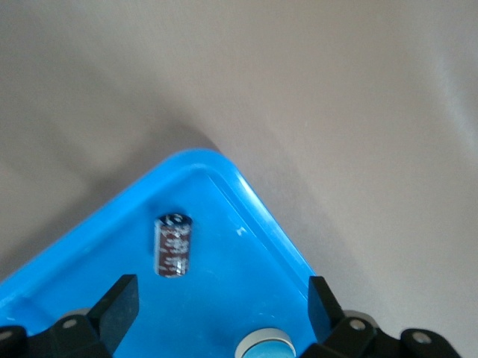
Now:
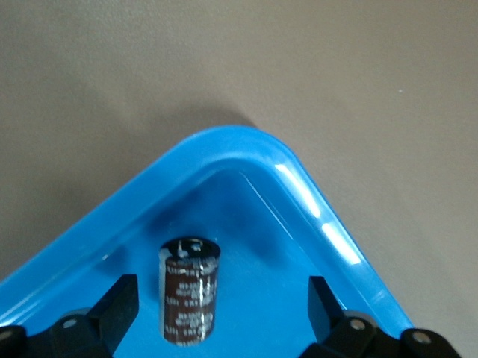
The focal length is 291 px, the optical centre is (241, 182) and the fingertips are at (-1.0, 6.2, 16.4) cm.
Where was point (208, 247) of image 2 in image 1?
[185, 219]
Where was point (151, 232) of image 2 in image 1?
[149, 210]
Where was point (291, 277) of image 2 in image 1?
[241, 242]
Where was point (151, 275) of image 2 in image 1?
[149, 237]
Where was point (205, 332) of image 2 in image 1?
[184, 269]
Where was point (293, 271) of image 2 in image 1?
[242, 239]
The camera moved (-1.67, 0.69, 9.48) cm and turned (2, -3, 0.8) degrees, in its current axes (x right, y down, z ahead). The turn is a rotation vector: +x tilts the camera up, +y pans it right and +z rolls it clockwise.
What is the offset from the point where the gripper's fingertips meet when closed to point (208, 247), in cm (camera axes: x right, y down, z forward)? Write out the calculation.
Same point in image 1: (185, 219)
Lens distortion: small
Corrected for the turn = (185, 219) rotated by (-2, 3, -0.8) degrees = (201, 230)
Shift in y = 230 - 247 = -17 px
Pixels from centre = 230 - 182 = 48 px
Depth = (focal length * move down - pixels from centre * move ahead) / shift = (291 * 0.69 - 48 * 9.48) / (-17) = (200.79 - 455.04) / (-17) = -254.25 / (-17) = 15.0 cm
Right of the camera = (x - centre x) * depth / focal length = (208 - 241) * 15.0 / 291 = -1.7 cm
Down from the camera = (y - centre y) * depth / focal length = (247 - 182) * 15.0 / 291 = 3.4 cm
From the fingertips = (right, down, depth) - fingertips = (-1.7, 3.4, 15.0) - (-1.0, 6.2, 16.4) = (-0.7, -2.8, -1.4) cm
Would the fingertips close on that exact spot? no
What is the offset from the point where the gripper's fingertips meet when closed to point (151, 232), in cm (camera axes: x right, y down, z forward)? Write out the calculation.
Same point in image 1: (149, 210)
Lens distortion: small, but the parallax is too slight for a reliable depth
Depth by eye ~ 15.3 cm
Right of the camera = (x - centre x) * depth / focal length = (151 - 241) * 15.3 / 291 = -4.7 cm
Down from the camera = (y - centre y) * depth / focal length = (232 - 182) * 15.3 / 291 = 2.6 cm
From the fingertips = (right, down, depth) - fingertips = (-4.7, 2.6, 15.3) - (-1.0, 6.2, 16.4) = (-3.7, -3.6, -1.1) cm
Would the fingertips close on that exact spot? no
